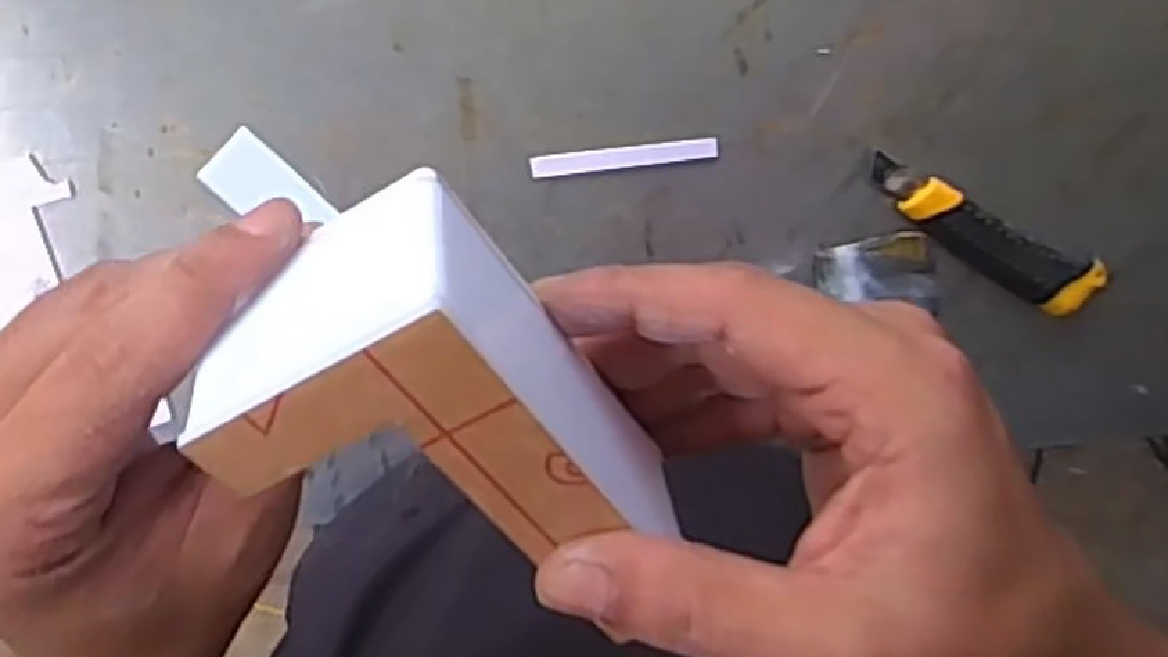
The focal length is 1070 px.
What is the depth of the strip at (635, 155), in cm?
61.3
